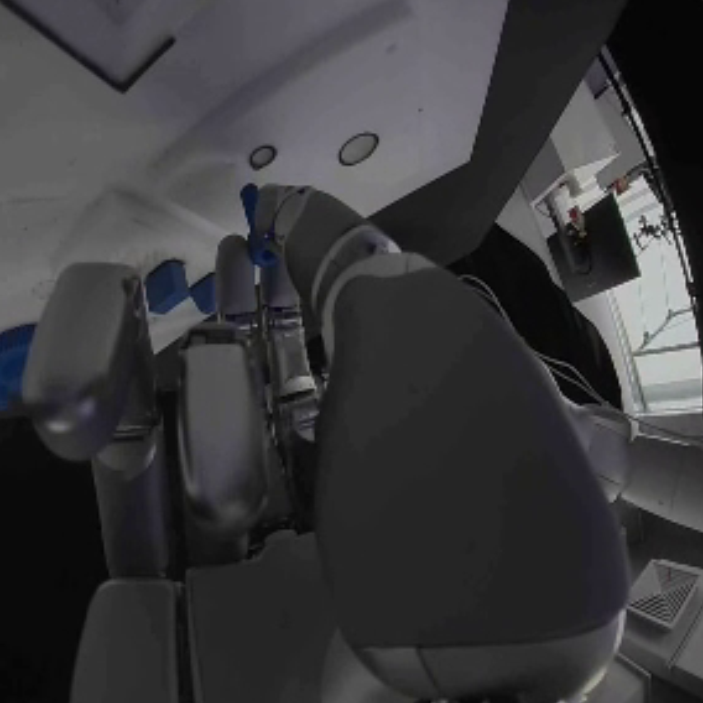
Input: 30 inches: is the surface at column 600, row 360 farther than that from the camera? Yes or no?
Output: Yes.
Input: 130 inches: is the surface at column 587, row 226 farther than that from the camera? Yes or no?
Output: No.
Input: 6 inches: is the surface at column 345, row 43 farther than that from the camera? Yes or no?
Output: No.
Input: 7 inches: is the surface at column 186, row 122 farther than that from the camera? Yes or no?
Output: No.
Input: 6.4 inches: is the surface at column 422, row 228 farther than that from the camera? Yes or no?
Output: Yes.
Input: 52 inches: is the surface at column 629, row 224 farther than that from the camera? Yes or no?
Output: Yes.
